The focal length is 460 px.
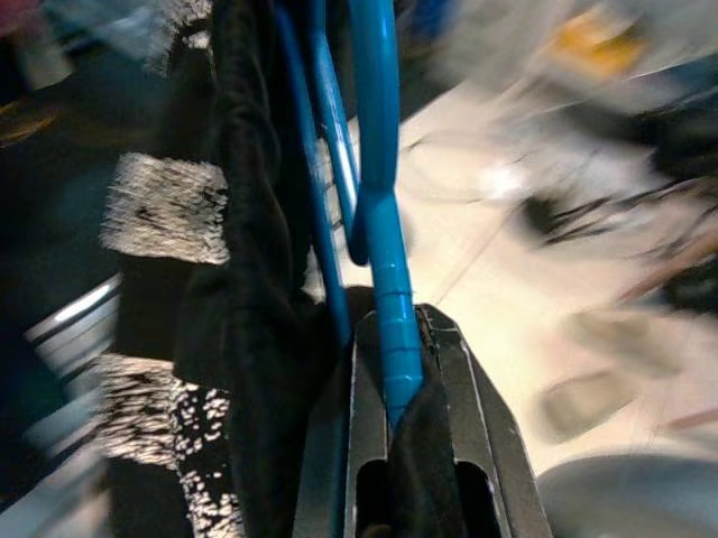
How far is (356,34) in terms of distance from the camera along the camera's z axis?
6.9 centimetres

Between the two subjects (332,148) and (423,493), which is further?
(332,148)

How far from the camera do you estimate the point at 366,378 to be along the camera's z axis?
77 mm

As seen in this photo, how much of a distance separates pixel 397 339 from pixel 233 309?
36mm

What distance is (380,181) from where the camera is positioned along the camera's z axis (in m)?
0.080

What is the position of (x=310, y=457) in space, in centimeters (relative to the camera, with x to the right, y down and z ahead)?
(-0.8, 2.8, 6.9)

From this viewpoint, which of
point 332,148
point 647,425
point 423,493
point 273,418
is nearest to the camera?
point 423,493

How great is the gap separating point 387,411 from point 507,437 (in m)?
0.018

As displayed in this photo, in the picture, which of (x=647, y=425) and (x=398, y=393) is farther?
(x=647, y=425)

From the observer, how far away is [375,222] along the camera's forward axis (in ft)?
0.263

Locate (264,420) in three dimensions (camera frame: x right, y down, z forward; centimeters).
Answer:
(-1.8, 2.8, 8.5)

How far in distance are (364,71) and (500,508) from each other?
2.56 inches

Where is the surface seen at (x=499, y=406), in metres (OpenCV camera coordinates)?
(0.022, 0.022, 0.074)

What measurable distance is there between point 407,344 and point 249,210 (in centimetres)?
4.9

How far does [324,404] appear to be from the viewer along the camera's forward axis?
0.248 feet

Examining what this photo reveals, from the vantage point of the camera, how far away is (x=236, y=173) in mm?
106

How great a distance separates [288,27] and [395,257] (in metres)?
0.093

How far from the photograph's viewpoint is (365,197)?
82 millimetres

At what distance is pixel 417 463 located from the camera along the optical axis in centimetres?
6.2

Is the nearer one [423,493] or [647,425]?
[423,493]

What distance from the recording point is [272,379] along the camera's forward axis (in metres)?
0.088

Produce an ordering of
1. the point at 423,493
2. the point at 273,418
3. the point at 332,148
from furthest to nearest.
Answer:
the point at 332,148, the point at 273,418, the point at 423,493

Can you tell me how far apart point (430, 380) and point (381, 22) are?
5.5 cm
